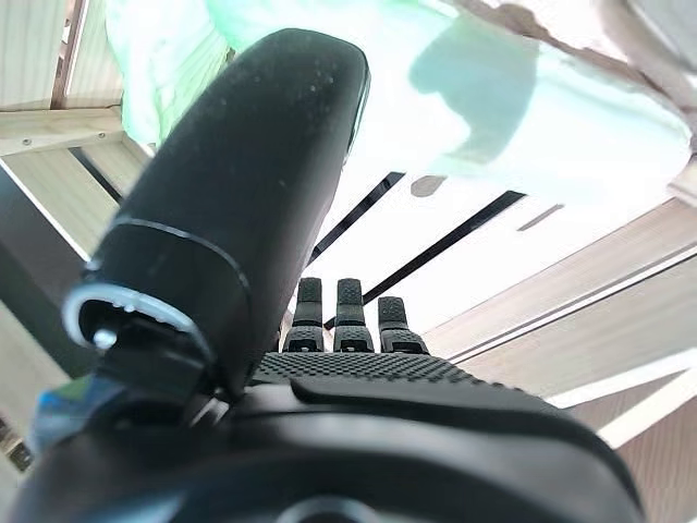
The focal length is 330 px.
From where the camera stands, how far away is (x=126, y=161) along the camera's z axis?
365 mm

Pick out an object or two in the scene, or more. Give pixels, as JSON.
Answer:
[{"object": "cabbage", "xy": [524, 98]}]
